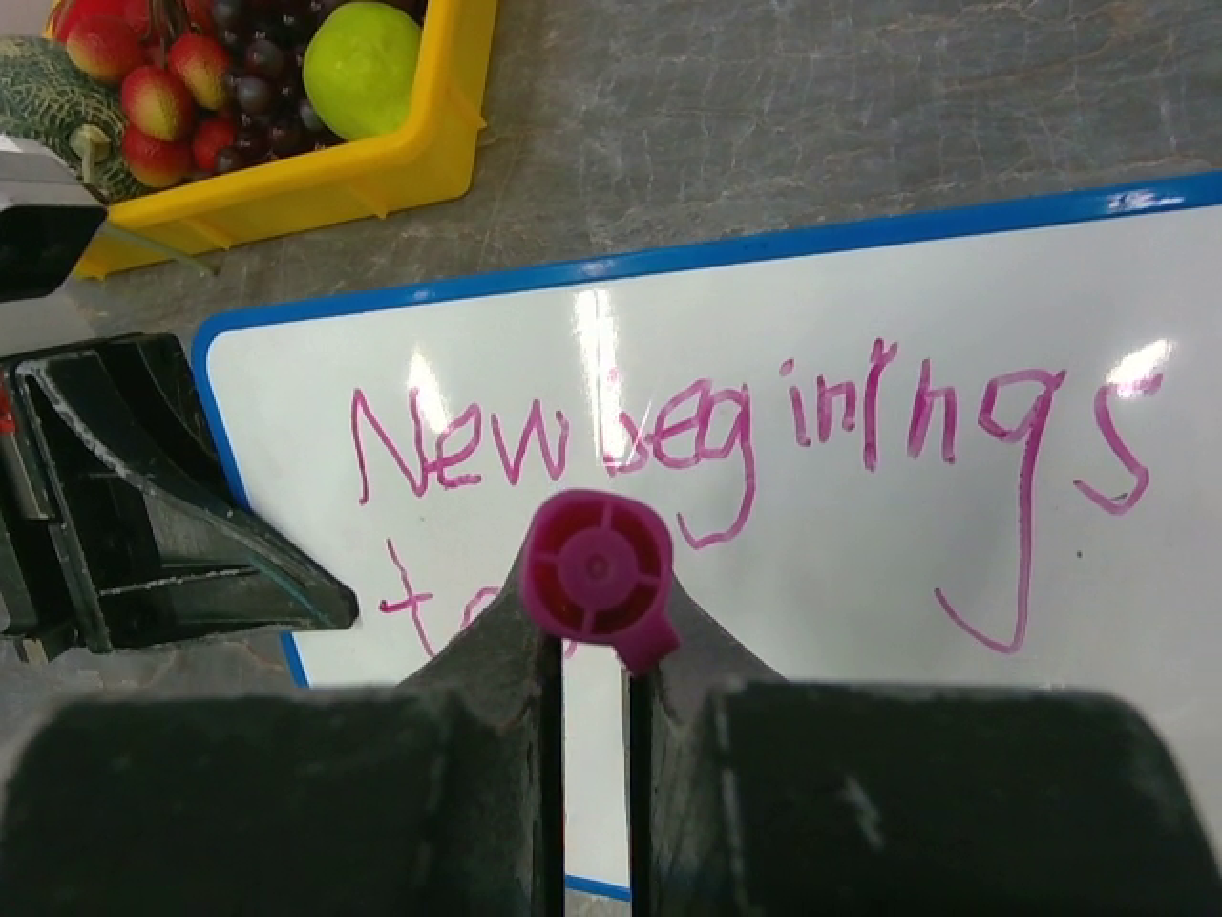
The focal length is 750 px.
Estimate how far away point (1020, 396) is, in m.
0.155
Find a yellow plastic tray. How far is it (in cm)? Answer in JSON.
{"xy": [413, 167], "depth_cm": 37.7}
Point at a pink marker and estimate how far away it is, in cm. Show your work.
Location: (600, 553)
Endpoints: (600, 491), (600, 644)
Size in the image = 644 - 491 = 153 px
True size ≈ 1.6 cm
Depth = focal length · true size / size in the image = 750 · 1.6 / 153 = 7.8 cm
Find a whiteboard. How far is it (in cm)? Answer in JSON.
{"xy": [923, 440], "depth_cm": 16.6}
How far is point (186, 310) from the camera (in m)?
0.483
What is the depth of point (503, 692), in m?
0.076
